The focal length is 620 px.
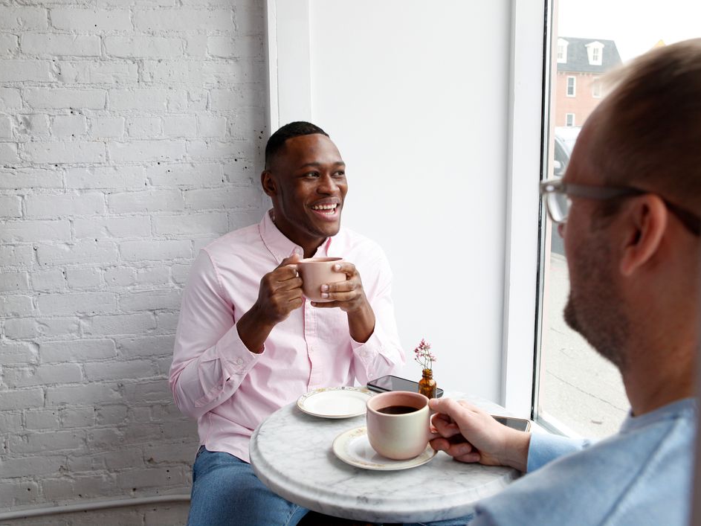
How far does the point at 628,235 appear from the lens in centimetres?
66

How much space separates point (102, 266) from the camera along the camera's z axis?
7.04 feet

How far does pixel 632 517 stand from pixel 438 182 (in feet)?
5.94

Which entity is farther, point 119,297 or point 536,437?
point 119,297

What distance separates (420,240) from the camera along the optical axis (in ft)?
7.61

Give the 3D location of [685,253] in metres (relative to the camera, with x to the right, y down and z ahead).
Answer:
(0.33, -0.01, 0.61)

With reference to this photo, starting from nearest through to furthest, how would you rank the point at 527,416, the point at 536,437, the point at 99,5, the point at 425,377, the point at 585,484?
the point at 585,484, the point at 536,437, the point at 425,377, the point at 99,5, the point at 527,416

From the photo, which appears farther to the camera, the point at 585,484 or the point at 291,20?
the point at 291,20

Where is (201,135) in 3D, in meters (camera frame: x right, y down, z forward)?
(-0.51, -0.44, 2.13)

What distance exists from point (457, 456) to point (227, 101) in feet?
4.89

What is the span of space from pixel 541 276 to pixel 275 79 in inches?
49.4

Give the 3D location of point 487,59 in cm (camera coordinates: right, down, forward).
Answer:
(51, -76, 230)

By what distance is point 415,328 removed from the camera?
7.71ft

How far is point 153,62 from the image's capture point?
208cm

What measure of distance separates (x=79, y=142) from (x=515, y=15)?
5.26ft

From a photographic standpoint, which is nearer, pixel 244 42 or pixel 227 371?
pixel 227 371

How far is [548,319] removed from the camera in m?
2.46

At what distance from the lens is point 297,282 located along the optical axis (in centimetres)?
155

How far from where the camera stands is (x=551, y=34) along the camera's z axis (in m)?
2.30

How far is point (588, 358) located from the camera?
2.17 metres

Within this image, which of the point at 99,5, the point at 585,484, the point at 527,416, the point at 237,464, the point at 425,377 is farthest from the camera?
the point at 527,416

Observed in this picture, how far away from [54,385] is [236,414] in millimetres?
818

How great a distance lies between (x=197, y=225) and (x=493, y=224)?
1.11 meters
